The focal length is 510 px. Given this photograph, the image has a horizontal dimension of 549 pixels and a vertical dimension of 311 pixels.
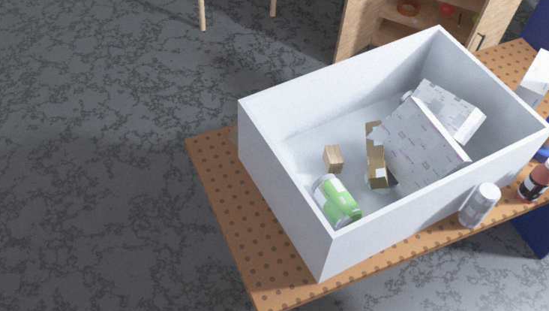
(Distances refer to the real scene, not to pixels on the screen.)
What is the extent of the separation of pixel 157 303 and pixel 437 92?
114.0cm

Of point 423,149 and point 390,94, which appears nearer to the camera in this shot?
point 423,149

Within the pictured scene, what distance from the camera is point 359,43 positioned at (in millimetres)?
2502

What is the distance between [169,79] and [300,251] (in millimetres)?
1436

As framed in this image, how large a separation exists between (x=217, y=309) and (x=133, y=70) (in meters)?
1.232

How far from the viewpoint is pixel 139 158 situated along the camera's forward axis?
82.32 inches

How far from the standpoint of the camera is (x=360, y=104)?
4.740ft

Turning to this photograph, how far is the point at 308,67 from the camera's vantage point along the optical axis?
2.467 m

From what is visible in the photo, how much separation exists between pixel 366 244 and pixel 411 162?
25.1 centimetres

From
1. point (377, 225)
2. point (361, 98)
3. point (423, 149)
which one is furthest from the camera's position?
point (361, 98)

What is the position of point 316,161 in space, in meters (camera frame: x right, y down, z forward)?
(0.112, 0.015, 1.349)

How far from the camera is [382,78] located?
1.403 meters

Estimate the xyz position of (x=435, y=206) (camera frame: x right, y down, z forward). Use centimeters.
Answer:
(36.3, 11.6, 115.8)

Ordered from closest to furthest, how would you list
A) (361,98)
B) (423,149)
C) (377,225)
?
(377,225), (423,149), (361,98)

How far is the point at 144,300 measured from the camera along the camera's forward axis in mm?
1740

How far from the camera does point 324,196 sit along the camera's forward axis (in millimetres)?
1213

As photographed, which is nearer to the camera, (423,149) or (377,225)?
(377,225)

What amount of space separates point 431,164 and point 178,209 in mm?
1079

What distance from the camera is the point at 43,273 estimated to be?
177.5 cm

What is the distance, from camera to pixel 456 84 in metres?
1.378

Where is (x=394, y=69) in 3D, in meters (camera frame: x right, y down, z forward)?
(0.328, -0.234, 1.400)

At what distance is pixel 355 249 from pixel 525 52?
3.270 feet
